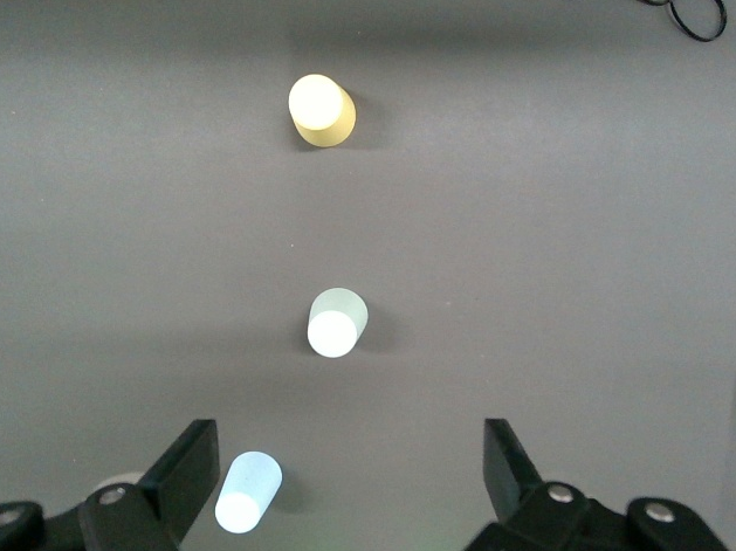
<question>The blue cup at (248, 493) or the yellow cup at (320, 108): which one is nearer the camera?</question>
<answer>The yellow cup.</answer>
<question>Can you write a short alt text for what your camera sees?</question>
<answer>Three pale, cylinder-like objects are spread out on a plain grey surface, with black gripper fingers at the bottom corners.</answer>
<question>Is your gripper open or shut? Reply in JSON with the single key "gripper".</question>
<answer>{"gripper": "open"}</answer>
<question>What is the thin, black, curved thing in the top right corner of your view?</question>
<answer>It looks like a loop of black cable or cord.</answer>
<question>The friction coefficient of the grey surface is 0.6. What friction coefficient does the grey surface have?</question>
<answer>The grey surface has a friction coefficient of 0.6.</answer>
